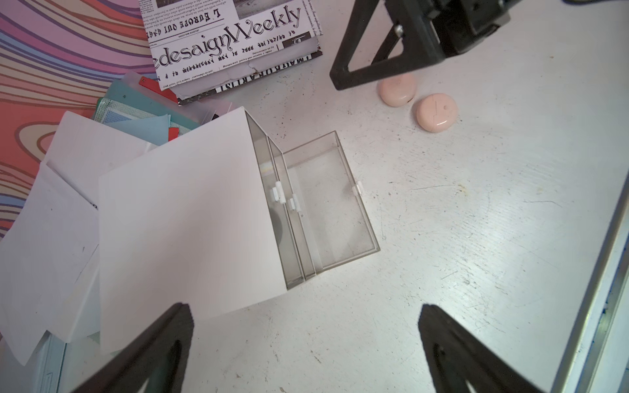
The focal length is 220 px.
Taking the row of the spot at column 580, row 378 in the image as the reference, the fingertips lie above it.
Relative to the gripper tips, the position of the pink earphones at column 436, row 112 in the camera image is higher.
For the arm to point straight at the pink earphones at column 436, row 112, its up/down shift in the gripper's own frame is 46 mm up.
